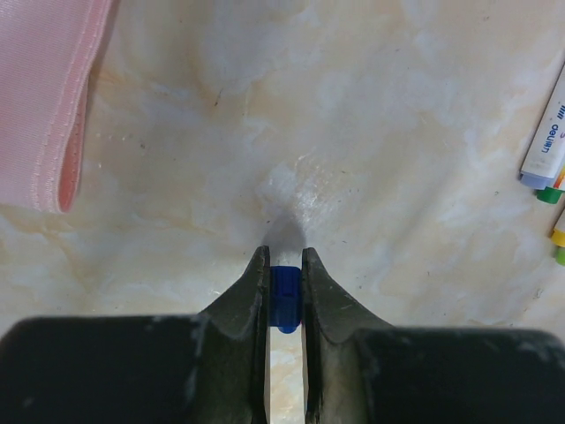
How far is the blue cap at 284,296 from where the fingertips are? -> 0.027 meters, roughly.
